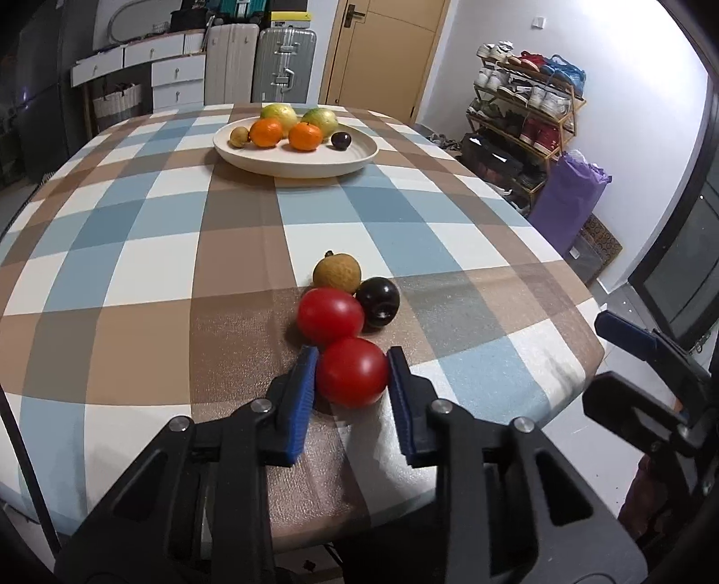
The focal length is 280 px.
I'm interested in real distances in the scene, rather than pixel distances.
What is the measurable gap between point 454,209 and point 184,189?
28.3 centimetres

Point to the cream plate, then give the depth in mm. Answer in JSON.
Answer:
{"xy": [297, 167], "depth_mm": 232}

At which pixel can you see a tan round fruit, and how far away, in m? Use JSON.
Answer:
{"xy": [336, 272], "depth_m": 0.146}

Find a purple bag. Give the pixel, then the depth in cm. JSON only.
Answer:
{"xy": [571, 202], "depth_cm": 96.6}

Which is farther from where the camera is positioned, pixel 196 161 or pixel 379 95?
pixel 379 95

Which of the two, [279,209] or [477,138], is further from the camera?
[477,138]

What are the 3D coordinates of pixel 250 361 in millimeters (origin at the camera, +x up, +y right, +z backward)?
(-40, -50, -126)

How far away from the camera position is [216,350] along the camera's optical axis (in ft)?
0.41

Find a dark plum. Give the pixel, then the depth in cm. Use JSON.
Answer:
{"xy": [379, 302], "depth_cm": 14.3}

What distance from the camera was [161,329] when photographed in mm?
124

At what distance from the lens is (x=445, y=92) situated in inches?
76.86

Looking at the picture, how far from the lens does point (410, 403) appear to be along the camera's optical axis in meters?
0.08

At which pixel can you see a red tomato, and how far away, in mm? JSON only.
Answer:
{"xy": [353, 371], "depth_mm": 105}

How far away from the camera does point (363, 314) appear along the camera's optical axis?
13.5 centimetres

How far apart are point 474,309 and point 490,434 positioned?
128 millimetres

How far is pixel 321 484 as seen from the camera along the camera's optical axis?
3.63 inches

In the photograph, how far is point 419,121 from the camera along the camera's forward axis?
7.732 feet

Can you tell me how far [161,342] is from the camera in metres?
0.12

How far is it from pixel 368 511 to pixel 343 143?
370mm

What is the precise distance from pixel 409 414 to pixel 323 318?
0.06 m

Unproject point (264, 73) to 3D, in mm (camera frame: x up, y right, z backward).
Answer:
(1258, -531, -1264)
